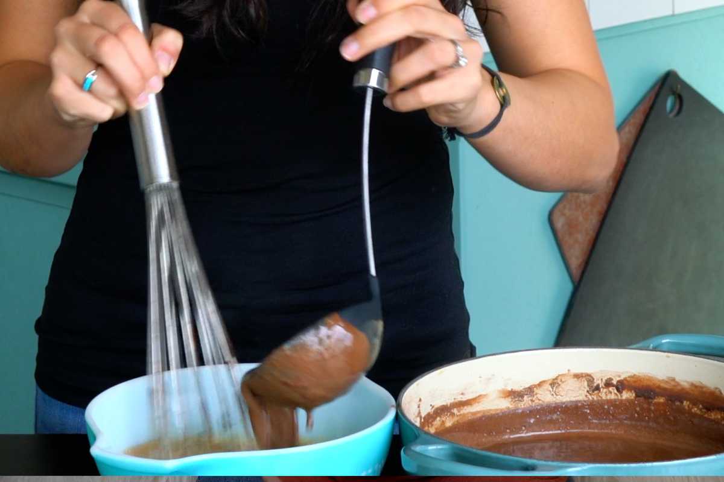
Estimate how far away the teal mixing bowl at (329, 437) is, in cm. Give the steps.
Edges: (87, 426), (394, 426)
Physical size ≈ 21.4 cm
Size in the image = 394 − 87 = 307 px
Focal length ≈ 1610 px
Depth = focal length × physical size / size in the image = 1610 × 21.4 / 307 = 112.2 cm
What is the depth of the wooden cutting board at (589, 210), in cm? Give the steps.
Edges: (662, 76), (574, 284)
Physical size ≈ 38.4 cm
Size in the image = √((662 − 574)² + (284 − 76)²) = 226 px
Depth = focal length × physical size / size in the image = 1610 × 38.4 / 226 = 273.6 cm
